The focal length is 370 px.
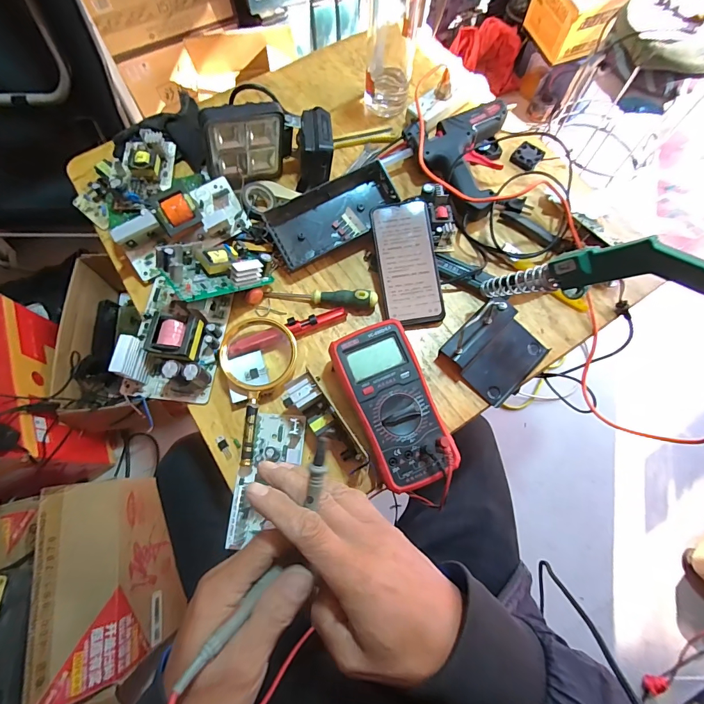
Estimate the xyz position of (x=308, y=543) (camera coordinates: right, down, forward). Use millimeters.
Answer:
(-27, 120, 231)

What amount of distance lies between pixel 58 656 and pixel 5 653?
6.5 cm

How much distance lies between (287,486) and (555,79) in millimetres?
1547

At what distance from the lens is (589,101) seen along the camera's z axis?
48.26 inches

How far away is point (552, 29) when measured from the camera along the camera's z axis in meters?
1.092

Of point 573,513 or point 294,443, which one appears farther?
point 573,513

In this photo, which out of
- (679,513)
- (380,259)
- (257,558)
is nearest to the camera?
(257,558)

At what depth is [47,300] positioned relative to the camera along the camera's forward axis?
42.44 inches

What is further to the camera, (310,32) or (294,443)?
(310,32)

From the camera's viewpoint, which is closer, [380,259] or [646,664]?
[380,259]

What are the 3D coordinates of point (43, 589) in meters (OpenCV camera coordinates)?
(-0.457, 0.351, 0.547)

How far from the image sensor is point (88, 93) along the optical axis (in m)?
0.660

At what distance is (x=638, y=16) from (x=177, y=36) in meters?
1.171

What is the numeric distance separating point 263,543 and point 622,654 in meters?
1.034

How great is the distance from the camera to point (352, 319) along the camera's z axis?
0.492 m

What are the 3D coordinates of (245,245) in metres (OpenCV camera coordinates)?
(-0.141, -0.141, 0.491)

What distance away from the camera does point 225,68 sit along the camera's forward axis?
103.1 cm

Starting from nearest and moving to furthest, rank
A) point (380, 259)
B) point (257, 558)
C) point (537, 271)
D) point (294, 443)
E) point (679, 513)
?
point (257, 558), point (537, 271), point (294, 443), point (380, 259), point (679, 513)

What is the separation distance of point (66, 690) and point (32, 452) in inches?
15.44

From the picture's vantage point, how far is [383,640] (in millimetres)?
221

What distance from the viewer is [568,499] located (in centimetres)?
92.7

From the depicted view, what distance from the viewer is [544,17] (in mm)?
1104

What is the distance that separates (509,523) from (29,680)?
709 millimetres
